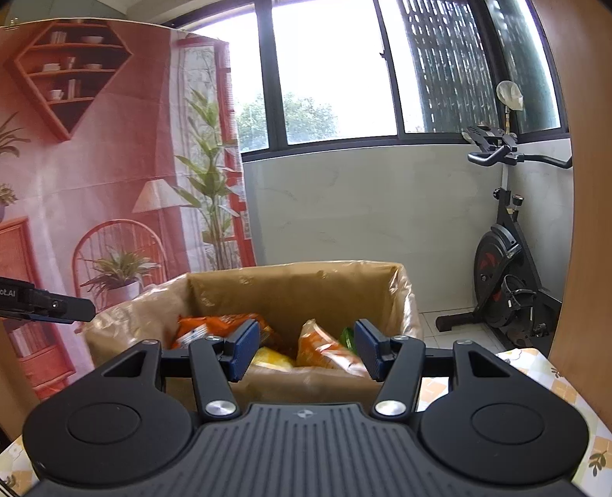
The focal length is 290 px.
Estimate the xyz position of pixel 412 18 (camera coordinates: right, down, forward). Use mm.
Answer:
(698, -1531, 1371)

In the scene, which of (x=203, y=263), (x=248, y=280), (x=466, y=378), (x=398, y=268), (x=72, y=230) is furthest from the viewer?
(x=203, y=263)

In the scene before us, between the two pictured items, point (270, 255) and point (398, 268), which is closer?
point (398, 268)

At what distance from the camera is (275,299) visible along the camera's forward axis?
0.37m

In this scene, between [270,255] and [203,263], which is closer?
[203,263]

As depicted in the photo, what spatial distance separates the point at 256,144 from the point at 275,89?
0.38 m

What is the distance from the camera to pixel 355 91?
1.54m

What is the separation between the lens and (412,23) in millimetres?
1380

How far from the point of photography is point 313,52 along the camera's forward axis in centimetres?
152.7

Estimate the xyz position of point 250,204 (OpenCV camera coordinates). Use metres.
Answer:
(-0.329, -0.264, 1.687)

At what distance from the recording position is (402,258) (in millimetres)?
1595

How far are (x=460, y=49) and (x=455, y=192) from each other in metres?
1.01

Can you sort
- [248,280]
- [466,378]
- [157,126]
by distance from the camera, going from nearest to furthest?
1. [466,378]
2. [248,280]
3. [157,126]

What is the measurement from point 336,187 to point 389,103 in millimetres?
621

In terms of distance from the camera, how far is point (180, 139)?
1136 mm

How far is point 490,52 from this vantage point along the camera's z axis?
49.40 inches

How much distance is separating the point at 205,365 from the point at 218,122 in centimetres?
144.8

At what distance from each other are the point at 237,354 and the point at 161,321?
0.29 meters

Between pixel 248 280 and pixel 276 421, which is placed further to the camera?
pixel 248 280

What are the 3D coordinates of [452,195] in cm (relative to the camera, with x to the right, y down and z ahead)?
(82.3, -30.1, 146.3)

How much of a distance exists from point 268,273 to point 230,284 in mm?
59

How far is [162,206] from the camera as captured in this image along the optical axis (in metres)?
1.09

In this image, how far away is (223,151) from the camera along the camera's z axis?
1343mm
